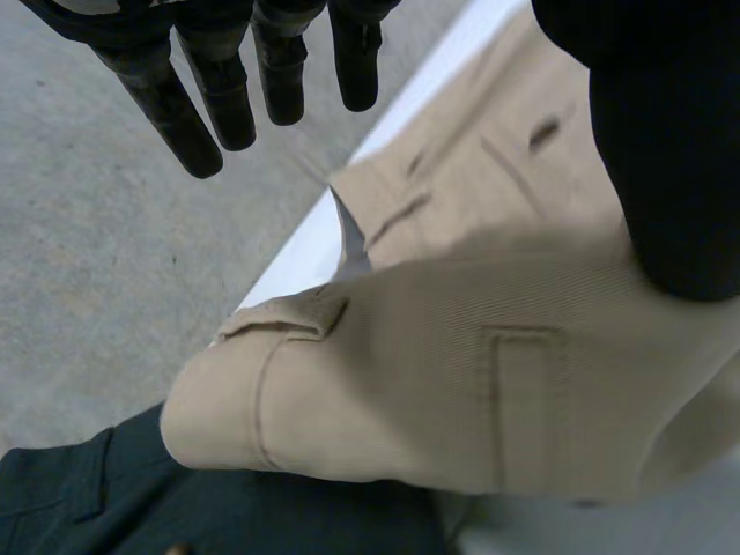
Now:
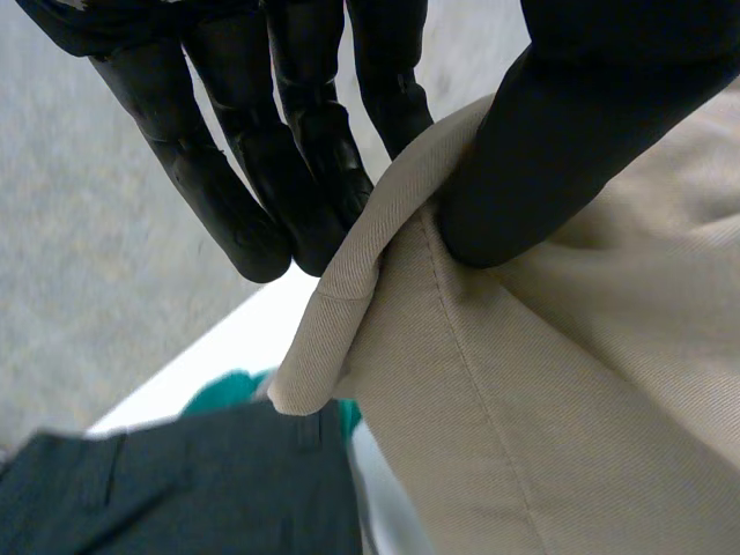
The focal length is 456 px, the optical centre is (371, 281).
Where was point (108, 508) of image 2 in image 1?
[103, 505]
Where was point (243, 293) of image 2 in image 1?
[233, 299]
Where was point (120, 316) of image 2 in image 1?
[108, 353]
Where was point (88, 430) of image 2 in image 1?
hidden
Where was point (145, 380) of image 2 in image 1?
hidden
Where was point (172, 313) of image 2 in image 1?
[163, 339]
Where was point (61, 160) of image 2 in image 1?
[1, 198]
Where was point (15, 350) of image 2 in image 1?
[1, 417]
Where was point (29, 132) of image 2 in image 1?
out of view
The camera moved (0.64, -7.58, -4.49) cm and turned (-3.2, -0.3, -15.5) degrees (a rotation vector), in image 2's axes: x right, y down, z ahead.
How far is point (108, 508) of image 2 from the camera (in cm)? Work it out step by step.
Match in image 1: (103, 505)
Lens distortion: small
Corrected for the turn = (103, 505) rotated by (3.2, 0.3, 15.5) degrees = (66, 397)
Shift in y = 397 − 508 = -111 px
Pixels from centre = 397 − 281 = 116 px
Depth = (focal length × move down − pixels from centre × move ahead) ÷ shift = (456 × (-7.58) − 116 × (-4.49)) ÷ (-111) = (-3456.48 − (-520.84)) ÷ (-111) = -2935.64 ÷ (-111) = 26.4 cm
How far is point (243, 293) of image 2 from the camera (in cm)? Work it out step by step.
Match in image 1: (233, 299)
Lens distortion: small
Corrected for the turn = (233, 299) rotated by (3.2, 0.3, 15.5) degrees = (239, 237)
Shift in y = 237 − 293 = -56 px
Pixels from centre = 237 − 281 = -44 px
Depth = (focal length × move down − pixels from centre × move ahead) ÷ shift = (456 × (-7.58) − (-44) × (-4.49)) ÷ (-56) = (-3456.48 − 197.56) ÷ (-56) = -3654.04 ÷ (-56) = 65.3 cm
